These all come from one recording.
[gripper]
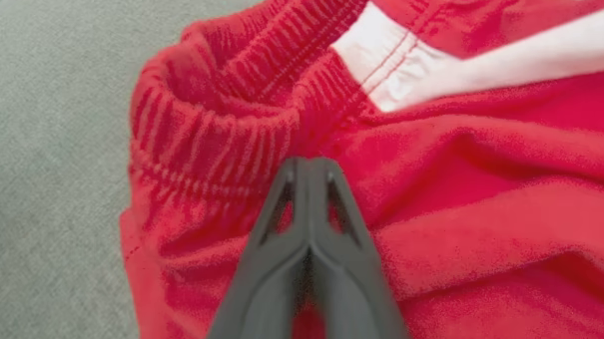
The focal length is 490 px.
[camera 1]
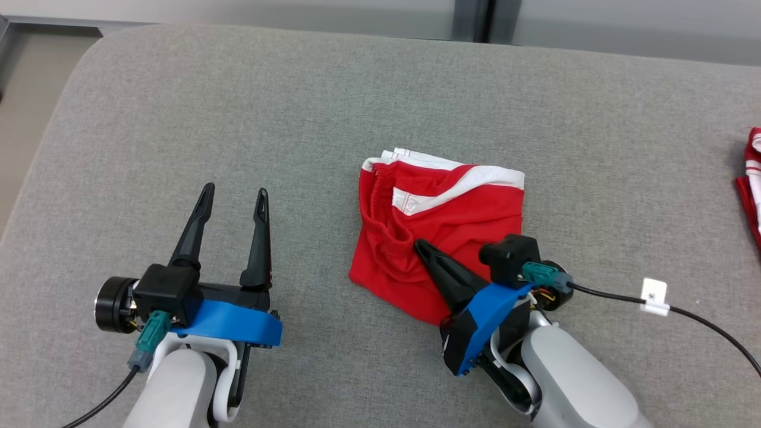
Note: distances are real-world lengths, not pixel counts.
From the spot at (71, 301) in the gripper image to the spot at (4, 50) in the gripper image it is 222 mm.
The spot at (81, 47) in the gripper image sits 280 mm from the camera.
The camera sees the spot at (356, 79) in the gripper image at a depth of 134 mm.
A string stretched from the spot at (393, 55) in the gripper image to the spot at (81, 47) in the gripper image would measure 214 mm.
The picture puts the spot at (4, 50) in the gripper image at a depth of 315 mm.
